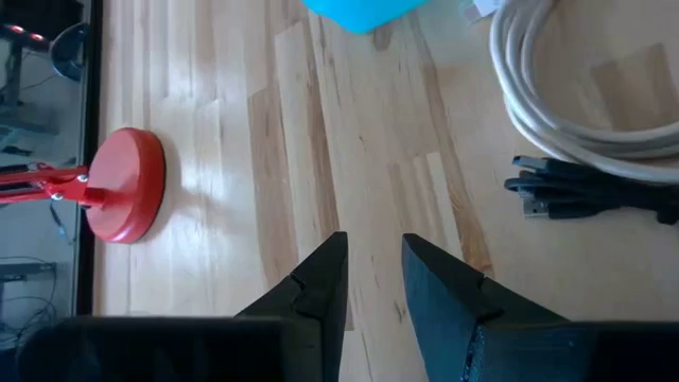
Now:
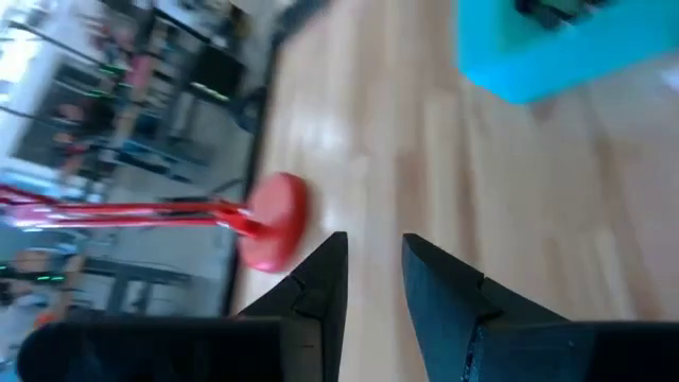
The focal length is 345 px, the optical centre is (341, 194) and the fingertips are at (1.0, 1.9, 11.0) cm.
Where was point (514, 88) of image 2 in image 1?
[355, 17]
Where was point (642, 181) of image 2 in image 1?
[461, 108]
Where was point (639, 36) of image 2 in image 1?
out of view
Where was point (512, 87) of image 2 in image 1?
[354, 16]
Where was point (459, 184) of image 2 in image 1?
[312, 124]
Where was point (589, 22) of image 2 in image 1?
out of view
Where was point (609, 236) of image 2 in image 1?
[438, 155]
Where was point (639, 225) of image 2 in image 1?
[460, 147]
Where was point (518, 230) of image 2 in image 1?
[366, 165]
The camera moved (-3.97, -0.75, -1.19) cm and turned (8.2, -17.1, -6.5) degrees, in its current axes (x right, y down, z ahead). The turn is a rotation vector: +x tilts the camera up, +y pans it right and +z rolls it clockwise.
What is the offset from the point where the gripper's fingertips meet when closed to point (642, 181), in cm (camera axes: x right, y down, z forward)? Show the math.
Match in image 1: (461, 108)
Lens distortion: too large to triangulate
Estimated depth ~ 22.4 cm
Right of the camera ~ 19.9 cm
Down from the camera ~ -0.8 cm
From the fingertips = (right, down, depth) - fingertips = (19.9, -0.8, 22.4) - (1.0, 1.9, 11.0) = (18.9, -2.7, 11.4) cm
If I closed now, would that point be between the fingertips? no
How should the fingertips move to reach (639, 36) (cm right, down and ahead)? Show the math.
Match in image 1: out of view, so can't triangulate
Estimated depth ~ 22.7 cm
Right of the camera ~ 19.9 cm
Down from the camera ~ -10.5 cm
From the fingertips = (right, down, depth) - fingertips = (19.9, -10.5, 22.7) - (1.0, 1.9, 11.0) = (18.9, -12.4, 11.7) cm
If I closed now, would that point be between the fingertips? no
